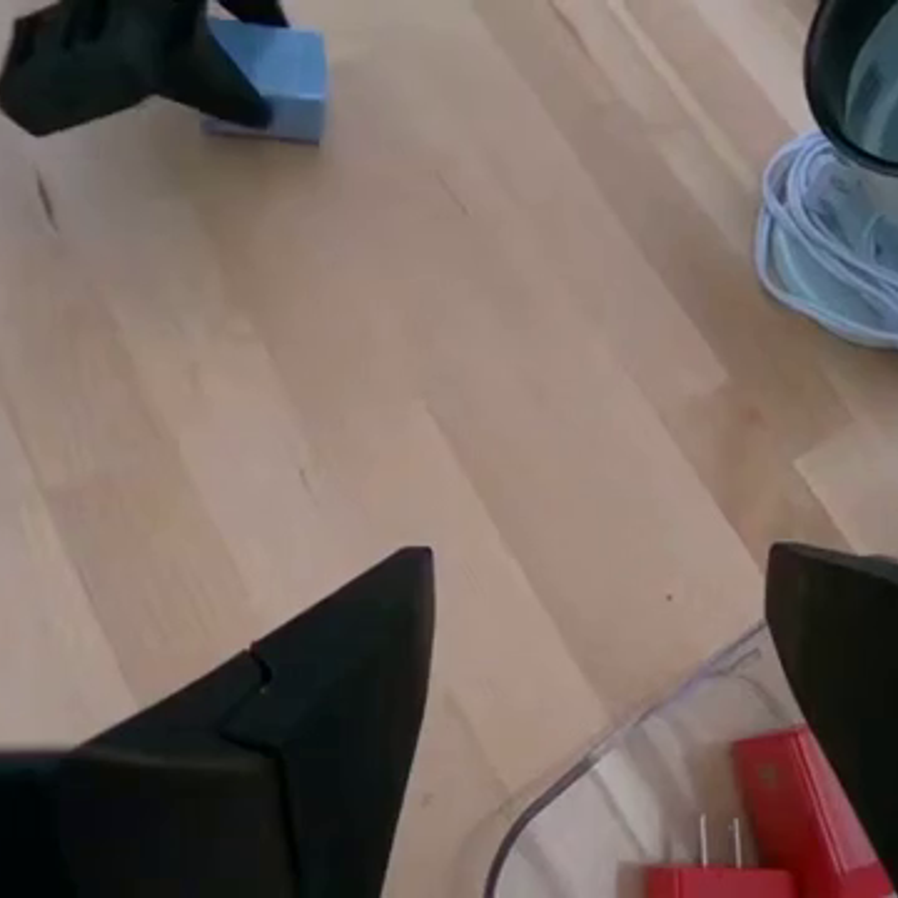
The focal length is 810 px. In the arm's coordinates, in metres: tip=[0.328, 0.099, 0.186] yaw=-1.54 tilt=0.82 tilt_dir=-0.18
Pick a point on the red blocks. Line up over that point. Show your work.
Red blocks: at (801, 811)
Going straight down, the gripper lands at: (440, 733)
Offset right in the image ≈ 0.118 m
Offset up in the image ≈ -0.025 m
Image right, in the arm's axes = (cos(yaw), sin(yaw)) = (cos(-1.54), sin(-1.54)) = (0.031, -1.000)
Image up, in the arm's axes = (-sin(yaw), cos(yaw)) = (1.000, 0.031)
Move = offset right × image right + offset up × image up = 0.118 × (0.031, -1.000) + (-0.025) × (1.000, 0.031) = (-0.021, -0.119) m
Goal = tip + move = (0.328, 0.099) + (-0.021, -0.119) = (0.307, -0.020) m
Distance to move = √((-0.021)² + (-0.119)²) = 0.121 m
Already lined up (within 0.02 m)? 0.121 ≥ 0.02, so no
